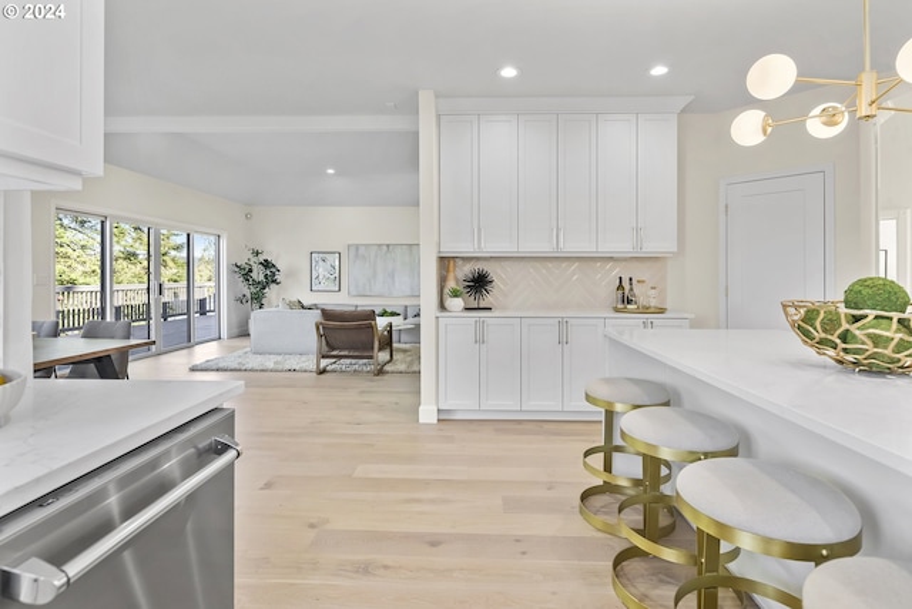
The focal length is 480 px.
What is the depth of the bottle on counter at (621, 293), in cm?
423.4
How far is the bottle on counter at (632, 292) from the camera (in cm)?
424.6
